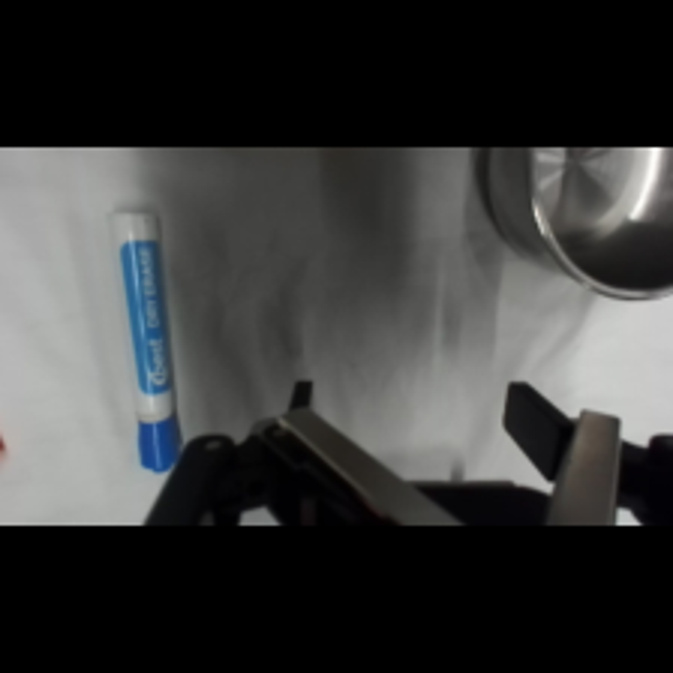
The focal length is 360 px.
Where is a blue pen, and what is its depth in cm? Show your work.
Pixel: (148, 334)
Opposite edges: (135, 214), (162, 471)
Apparent size = sqrt((162 - 135)^2 + (471 - 214)^2) = 258 px
Physical size: about 12.2 cm
Depth = focal length * physical size / apparent size = 360 * 12.2 / 258 = 17.0 cm
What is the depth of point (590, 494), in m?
0.08
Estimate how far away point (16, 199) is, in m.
0.15
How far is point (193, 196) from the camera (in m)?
0.17
